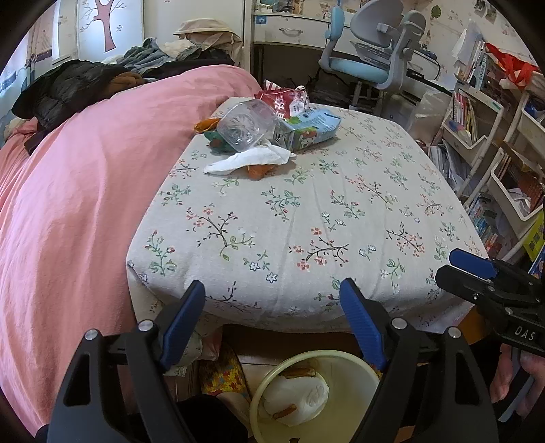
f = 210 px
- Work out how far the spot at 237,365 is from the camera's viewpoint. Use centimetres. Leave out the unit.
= 42.7
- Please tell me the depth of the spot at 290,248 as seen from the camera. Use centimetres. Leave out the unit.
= 19.6
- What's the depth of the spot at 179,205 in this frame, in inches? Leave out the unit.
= 8.7
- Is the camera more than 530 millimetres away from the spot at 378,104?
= Yes.
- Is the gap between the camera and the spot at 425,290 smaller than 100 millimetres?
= No.
